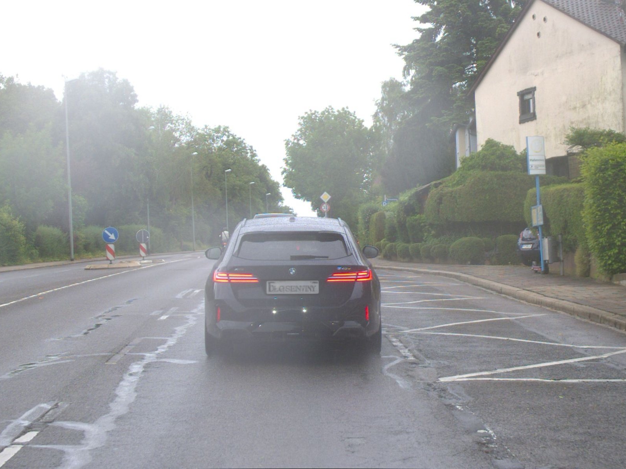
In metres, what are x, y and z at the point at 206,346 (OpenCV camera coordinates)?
(-1.05, 1.10, 13.15)

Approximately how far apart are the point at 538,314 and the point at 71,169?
183ft

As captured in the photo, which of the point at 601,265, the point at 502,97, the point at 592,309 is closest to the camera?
the point at 592,309

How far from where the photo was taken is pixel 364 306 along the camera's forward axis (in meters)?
13.3

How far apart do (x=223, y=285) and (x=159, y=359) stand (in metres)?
0.98

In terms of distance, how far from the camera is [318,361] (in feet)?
43.2

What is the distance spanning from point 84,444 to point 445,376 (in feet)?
15.4

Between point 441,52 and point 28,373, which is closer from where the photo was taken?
point 28,373

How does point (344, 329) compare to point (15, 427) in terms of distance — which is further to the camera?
point (344, 329)

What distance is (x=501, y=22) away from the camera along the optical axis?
6064 cm

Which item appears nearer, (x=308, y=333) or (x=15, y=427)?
(x=15, y=427)

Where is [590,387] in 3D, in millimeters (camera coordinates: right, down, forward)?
(2402, 1312, 11595)

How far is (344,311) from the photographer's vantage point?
13.2m

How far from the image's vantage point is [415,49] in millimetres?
62024

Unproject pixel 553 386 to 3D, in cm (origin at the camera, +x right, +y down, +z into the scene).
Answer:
(207, 130, 1158)

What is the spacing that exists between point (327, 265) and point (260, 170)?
44.7 inches

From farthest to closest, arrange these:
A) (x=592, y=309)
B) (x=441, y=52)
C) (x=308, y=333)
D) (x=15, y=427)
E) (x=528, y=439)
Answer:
(x=441, y=52) → (x=592, y=309) → (x=308, y=333) → (x=15, y=427) → (x=528, y=439)

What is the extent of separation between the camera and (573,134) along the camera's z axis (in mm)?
47264

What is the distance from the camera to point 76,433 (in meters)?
9.26

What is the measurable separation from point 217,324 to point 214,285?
0.37 meters

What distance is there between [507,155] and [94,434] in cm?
3571

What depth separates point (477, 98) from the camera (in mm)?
59818

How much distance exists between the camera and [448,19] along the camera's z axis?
6382cm
